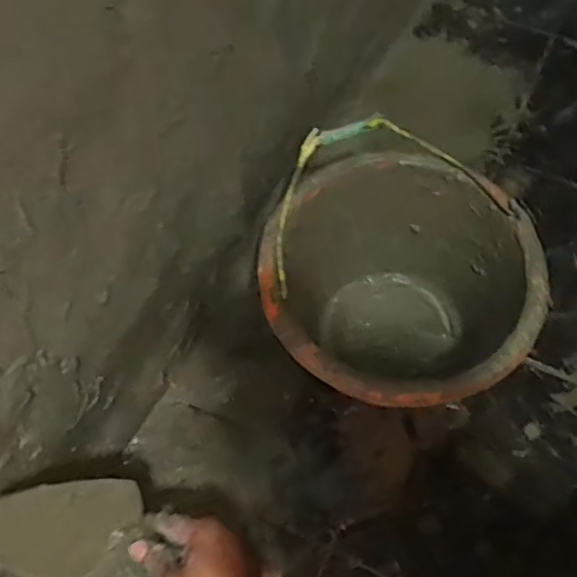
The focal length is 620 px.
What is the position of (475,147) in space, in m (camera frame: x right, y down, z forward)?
(0.287, -0.216, 0.927)

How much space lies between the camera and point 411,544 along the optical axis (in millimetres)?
668

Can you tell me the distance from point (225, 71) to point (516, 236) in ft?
1.09

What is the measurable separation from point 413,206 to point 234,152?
0.22 meters

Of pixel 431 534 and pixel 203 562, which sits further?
pixel 431 534

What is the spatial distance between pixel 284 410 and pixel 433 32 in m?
0.69

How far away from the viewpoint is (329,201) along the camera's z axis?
701 millimetres

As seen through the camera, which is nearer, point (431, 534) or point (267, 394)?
point (431, 534)

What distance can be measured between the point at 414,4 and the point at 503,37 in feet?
0.52

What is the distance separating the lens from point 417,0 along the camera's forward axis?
1.02 m

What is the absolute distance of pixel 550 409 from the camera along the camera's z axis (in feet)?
2.40

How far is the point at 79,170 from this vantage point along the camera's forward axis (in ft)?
1.52

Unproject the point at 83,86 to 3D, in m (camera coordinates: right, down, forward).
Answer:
(-0.137, -0.137, 0.434)

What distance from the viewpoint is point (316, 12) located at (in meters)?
0.73

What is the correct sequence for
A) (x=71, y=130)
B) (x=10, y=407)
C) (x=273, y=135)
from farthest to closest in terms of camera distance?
(x=273, y=135) > (x=10, y=407) > (x=71, y=130)

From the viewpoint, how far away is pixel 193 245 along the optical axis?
2.276 feet

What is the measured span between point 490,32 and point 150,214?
75.6 centimetres

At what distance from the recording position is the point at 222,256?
0.76m

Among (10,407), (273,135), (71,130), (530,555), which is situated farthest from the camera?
(273,135)

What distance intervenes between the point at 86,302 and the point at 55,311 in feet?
0.11

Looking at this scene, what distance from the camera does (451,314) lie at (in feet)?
2.55

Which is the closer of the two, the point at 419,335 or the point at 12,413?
the point at 12,413

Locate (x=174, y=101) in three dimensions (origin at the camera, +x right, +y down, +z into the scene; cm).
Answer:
(-9.5, -15.8, 53.7)
